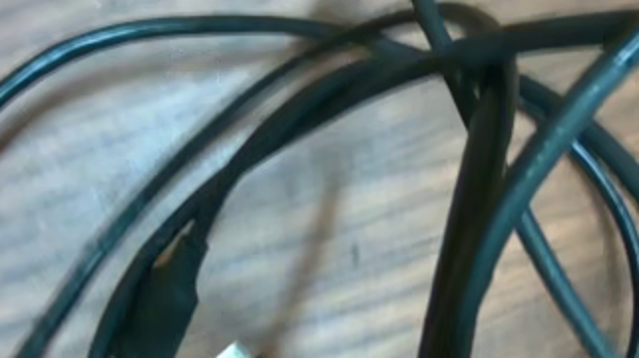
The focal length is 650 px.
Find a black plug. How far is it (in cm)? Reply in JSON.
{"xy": [148, 337], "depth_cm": 16.3}
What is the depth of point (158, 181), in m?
0.169
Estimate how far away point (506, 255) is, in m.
0.199
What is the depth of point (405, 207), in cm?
19.0
